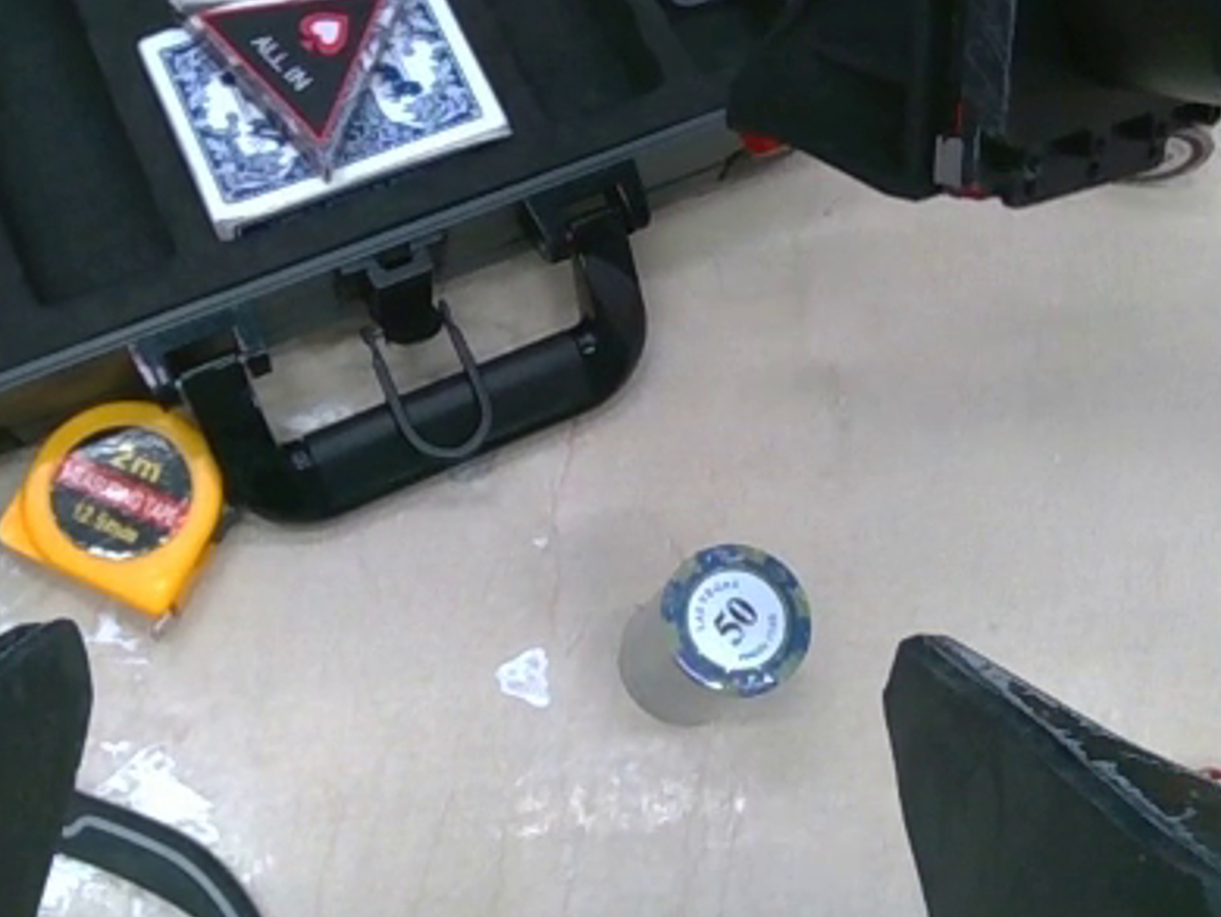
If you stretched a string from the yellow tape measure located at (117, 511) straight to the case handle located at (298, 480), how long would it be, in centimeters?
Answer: 5.2
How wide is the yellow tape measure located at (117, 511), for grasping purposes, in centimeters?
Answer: 5.7
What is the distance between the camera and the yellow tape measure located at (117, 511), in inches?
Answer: 15.3
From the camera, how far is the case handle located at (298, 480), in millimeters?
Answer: 395
